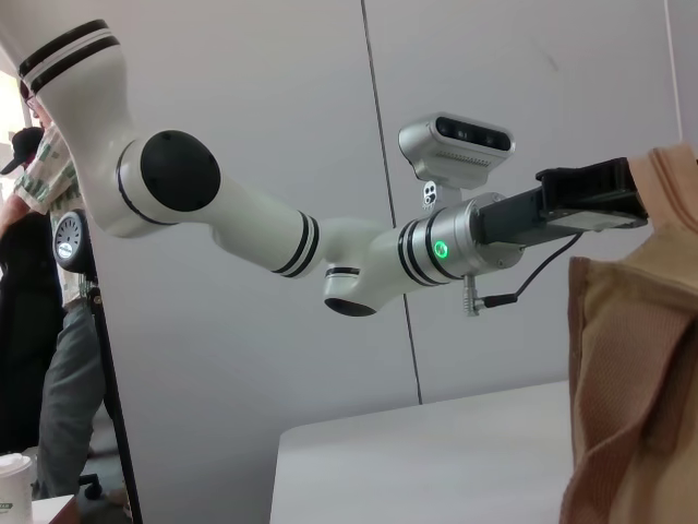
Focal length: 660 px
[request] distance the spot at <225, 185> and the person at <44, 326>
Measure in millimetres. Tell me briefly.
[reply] Approximately 1667 mm.
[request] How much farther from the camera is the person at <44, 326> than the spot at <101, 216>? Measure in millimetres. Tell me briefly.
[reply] Estimated 1455 mm.
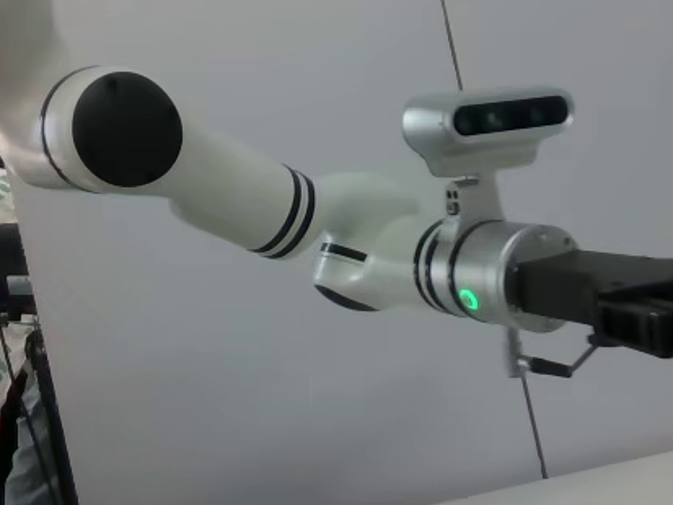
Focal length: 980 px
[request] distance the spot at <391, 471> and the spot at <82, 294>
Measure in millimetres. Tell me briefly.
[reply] Approximately 301 mm.
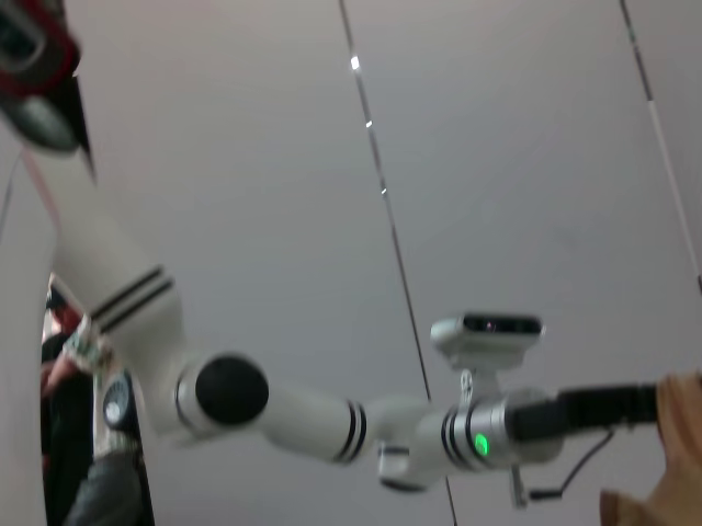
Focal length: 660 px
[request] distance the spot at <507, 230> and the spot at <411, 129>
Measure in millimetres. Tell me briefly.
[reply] Approximately 200 mm.
